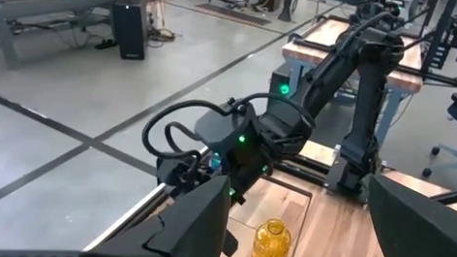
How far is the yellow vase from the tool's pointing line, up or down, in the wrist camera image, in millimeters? 273 mm down
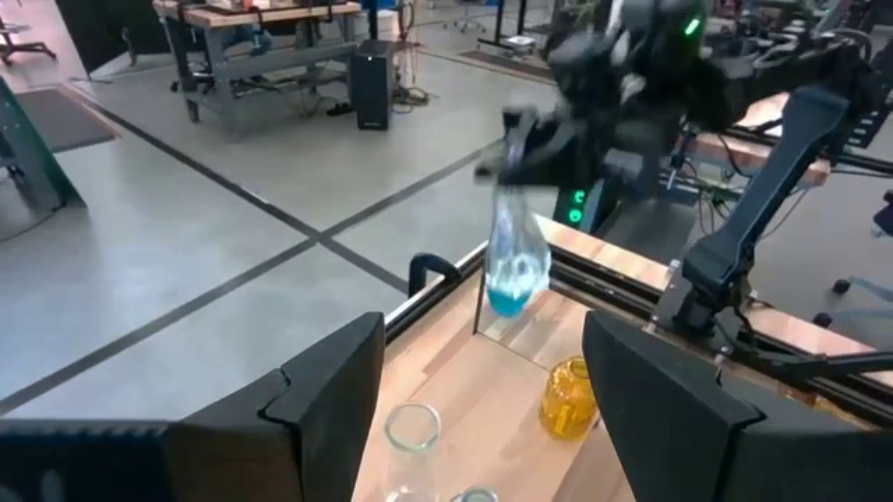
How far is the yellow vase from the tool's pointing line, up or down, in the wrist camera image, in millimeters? 280 mm down
